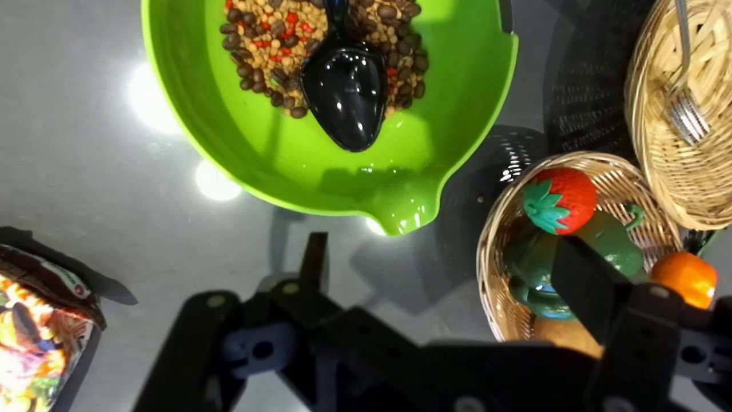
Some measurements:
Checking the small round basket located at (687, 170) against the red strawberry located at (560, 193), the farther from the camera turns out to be the small round basket.
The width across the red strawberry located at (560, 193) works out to 1.8 in.
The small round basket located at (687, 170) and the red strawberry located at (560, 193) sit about 6.3 in from each other.
